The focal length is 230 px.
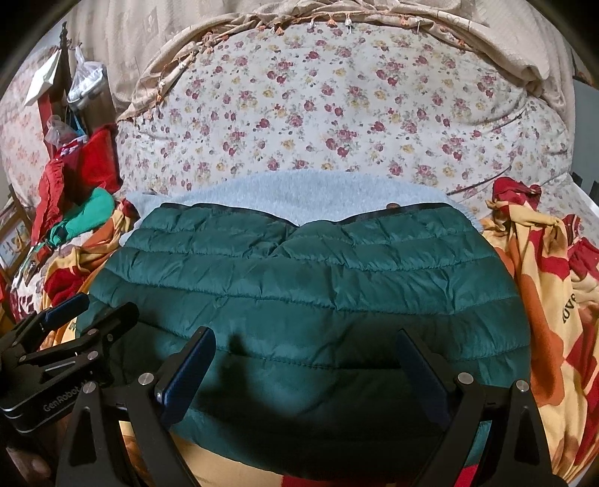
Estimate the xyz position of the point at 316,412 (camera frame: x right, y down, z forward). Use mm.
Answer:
(8, 80, 107)

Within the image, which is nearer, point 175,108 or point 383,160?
point 383,160

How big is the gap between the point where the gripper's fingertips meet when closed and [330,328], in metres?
0.020

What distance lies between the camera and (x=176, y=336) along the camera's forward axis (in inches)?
5.50

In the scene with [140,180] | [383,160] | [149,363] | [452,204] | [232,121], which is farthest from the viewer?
[140,180]

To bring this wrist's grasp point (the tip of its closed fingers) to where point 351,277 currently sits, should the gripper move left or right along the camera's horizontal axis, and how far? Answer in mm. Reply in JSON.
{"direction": "right", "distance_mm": 37}

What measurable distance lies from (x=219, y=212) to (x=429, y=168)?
1.351 feet

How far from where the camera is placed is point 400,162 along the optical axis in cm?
41.0

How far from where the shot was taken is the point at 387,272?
0.178 m

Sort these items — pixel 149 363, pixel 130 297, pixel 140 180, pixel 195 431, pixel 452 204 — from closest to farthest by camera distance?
pixel 195 431
pixel 149 363
pixel 130 297
pixel 452 204
pixel 140 180

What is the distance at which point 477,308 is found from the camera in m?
0.138

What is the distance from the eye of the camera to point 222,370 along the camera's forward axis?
0.402 feet

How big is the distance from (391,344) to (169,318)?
157 millimetres

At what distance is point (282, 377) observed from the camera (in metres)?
0.120

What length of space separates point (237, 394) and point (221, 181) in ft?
1.634

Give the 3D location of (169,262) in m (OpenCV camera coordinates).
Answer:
(-0.129, -0.003, 0.199)

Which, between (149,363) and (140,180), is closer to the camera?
(149,363)

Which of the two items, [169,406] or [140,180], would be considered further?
[140,180]

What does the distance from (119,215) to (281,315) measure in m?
0.608

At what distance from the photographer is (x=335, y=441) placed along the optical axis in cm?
9.6

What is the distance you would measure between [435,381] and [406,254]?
0.464ft

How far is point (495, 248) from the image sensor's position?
12.46 inches

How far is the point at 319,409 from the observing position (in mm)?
108

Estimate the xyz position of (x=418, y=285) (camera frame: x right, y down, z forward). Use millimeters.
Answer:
(91, 16, 163)

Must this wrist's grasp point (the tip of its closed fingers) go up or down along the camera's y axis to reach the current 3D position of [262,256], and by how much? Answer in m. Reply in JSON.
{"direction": "up", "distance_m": 0.044}

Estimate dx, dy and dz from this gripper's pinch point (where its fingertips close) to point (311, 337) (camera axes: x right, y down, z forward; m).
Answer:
(0.005, 0.007, 0.005)

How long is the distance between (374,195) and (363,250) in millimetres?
244
